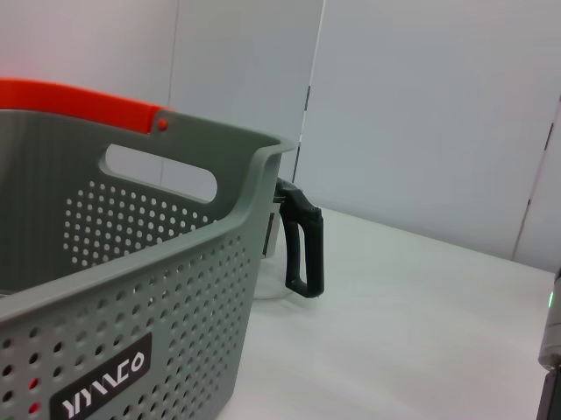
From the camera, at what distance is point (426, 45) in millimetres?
835

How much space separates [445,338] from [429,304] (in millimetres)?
78

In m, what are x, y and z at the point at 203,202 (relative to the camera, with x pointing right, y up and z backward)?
(-0.054, 0.008, -0.410)

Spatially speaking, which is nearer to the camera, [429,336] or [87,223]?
[87,223]

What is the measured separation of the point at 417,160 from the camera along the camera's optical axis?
88.0 centimetres

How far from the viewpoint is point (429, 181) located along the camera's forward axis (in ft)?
2.889

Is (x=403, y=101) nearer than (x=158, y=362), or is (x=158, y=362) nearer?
(x=158, y=362)

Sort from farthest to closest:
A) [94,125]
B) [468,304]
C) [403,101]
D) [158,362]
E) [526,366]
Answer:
1. [403,101]
2. [468,304]
3. [526,366]
4. [94,125]
5. [158,362]

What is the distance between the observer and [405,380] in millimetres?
462

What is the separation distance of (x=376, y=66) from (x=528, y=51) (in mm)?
221

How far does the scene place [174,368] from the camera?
10.95 inches

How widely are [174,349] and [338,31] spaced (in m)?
0.728

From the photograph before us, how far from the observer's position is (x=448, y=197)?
2.870 feet

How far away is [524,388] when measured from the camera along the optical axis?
19.04 inches

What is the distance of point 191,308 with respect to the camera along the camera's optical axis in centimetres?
27.8

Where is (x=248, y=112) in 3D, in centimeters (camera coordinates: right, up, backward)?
(-3.8, 14.7, -77.3)

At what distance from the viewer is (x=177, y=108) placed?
2.065 feet

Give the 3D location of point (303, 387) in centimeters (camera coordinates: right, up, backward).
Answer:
(2.3, -13.9, -42.7)

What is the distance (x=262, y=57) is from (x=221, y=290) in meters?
0.533

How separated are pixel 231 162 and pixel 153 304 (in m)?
0.168

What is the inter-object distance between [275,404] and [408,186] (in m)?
0.576

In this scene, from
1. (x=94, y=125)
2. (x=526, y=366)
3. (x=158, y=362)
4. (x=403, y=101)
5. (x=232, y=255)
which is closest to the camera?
(x=158, y=362)

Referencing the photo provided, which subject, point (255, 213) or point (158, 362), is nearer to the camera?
point (158, 362)
